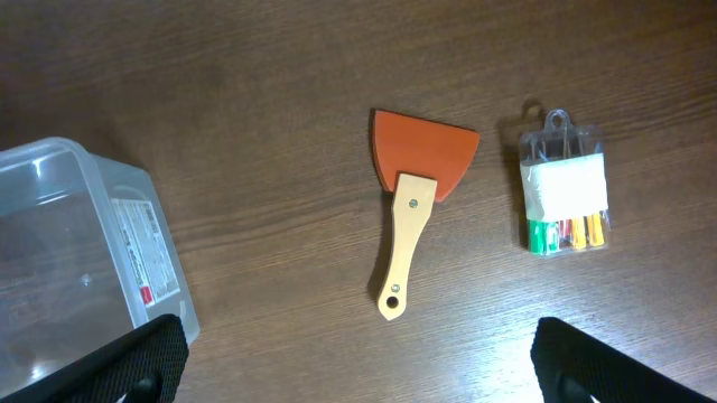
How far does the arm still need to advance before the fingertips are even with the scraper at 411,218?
About 214 mm.
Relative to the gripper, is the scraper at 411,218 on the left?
No.
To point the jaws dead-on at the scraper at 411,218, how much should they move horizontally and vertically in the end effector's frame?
48 mm to the right / 77 mm down.
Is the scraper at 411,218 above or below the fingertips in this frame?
Above.
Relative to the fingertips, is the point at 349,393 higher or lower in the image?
Lower.
